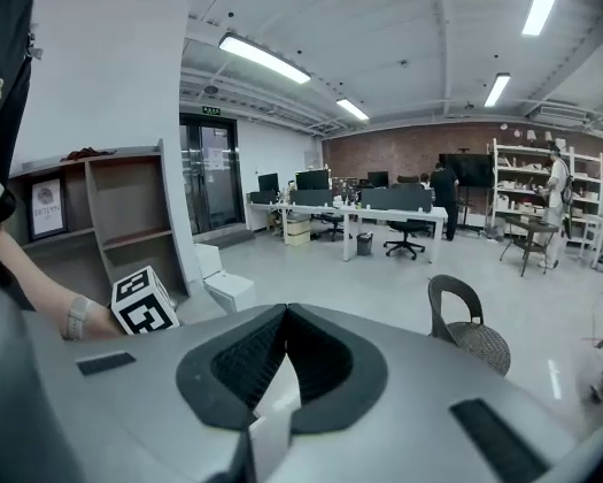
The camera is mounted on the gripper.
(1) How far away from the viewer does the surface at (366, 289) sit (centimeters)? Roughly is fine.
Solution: The camera is 187 cm from the surface at (366, 289).
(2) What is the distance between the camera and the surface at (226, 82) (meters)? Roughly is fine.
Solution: The camera is 1.86 m from the surface at (226, 82).
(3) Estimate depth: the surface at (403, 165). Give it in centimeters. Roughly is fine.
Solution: About 395 cm.
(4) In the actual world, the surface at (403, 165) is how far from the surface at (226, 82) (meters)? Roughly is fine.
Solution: Looks like 4.36 m.
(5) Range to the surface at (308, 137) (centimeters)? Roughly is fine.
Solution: 492 cm or so.
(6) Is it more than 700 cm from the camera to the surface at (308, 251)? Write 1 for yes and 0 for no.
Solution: 0
